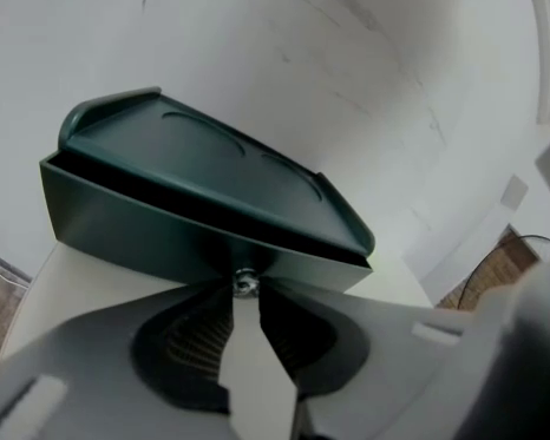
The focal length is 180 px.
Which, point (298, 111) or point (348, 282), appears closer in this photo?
point (348, 282)

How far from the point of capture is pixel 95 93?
10.2 centimetres

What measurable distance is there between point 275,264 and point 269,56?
200 mm

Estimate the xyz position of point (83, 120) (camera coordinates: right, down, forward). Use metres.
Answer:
(-0.091, -0.046, 0.046)

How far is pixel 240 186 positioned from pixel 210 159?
2.9 centimetres

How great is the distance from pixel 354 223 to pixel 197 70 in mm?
221

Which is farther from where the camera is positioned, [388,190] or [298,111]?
[388,190]

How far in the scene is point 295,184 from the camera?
16.2 centimetres

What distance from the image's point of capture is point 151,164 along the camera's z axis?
76 millimetres

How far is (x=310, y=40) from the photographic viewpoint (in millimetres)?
138

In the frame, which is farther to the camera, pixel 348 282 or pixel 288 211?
pixel 348 282

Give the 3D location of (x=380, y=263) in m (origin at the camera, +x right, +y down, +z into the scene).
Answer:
(0.284, 0.121, 0.463)

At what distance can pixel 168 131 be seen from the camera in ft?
0.33

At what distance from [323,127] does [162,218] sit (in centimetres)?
21.9

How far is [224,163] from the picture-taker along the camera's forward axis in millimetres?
117

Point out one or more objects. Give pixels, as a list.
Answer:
- drawer (142, 229)

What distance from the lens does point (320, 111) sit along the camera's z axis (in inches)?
7.82

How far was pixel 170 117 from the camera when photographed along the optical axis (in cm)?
11.6
